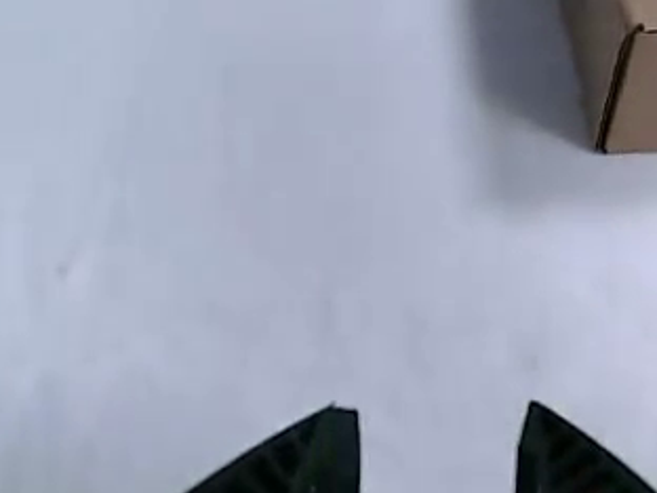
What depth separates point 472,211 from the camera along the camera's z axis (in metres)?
0.257

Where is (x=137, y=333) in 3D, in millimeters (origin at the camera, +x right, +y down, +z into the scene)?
(-48, 22, 243)

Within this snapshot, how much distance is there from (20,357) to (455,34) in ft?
0.503

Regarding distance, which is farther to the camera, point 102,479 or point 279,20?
point 279,20

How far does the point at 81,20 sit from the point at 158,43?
0.082 ft

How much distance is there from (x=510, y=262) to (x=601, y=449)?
0.439 feet

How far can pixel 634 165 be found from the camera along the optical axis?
26.3 centimetres

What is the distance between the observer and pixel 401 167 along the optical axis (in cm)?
26.5

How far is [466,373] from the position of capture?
0.234 m

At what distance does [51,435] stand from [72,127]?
9.0 centimetres

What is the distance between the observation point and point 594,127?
0.261m

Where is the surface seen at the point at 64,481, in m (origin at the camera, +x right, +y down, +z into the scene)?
(-0.061, 0.055, 0.225)

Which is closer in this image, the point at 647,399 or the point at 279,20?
the point at 647,399

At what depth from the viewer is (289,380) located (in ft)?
0.771

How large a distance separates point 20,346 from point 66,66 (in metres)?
0.088

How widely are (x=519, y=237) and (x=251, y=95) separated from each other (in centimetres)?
8.7

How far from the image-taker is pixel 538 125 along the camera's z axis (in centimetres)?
27.1

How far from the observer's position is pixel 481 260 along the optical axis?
0.250m

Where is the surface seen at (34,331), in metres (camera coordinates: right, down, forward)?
(-0.073, 0.022, 0.244)

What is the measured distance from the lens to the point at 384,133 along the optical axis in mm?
271
